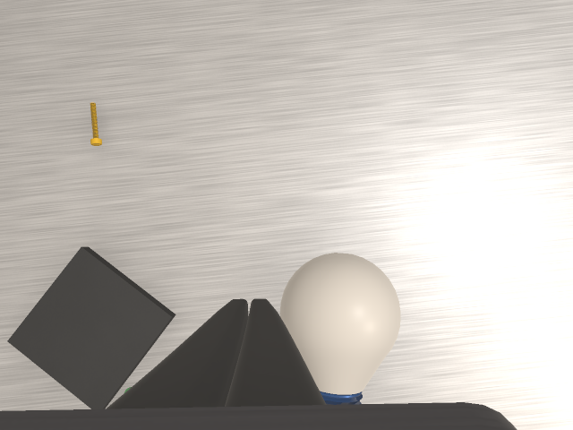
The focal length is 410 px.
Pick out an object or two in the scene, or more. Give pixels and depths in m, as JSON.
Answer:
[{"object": "bulb", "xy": [341, 322], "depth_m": 0.161}, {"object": "bolt", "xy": [95, 128], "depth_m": 0.221}, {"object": "tile", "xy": [91, 329], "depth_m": 0.208}]

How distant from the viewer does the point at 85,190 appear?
22.2cm

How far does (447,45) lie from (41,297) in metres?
0.257

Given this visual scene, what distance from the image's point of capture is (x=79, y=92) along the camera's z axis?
22.7cm

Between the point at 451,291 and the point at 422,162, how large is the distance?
0.071 metres

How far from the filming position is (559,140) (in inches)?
8.77

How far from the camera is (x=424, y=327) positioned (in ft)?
0.703

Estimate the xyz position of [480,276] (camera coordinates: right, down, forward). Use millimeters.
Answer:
(103, 33, 216)

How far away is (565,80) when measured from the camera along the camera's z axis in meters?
0.226

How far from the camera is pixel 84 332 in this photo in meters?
0.208

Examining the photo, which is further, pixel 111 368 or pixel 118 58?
pixel 118 58

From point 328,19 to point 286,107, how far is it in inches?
2.21

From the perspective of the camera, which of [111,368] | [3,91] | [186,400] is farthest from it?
[3,91]

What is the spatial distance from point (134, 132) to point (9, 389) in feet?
0.493

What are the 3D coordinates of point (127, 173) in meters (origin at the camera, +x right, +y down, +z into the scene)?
(-0.087, -0.023, 0.223)

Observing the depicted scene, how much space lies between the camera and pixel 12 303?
0.711 ft

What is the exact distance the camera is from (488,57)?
227 millimetres
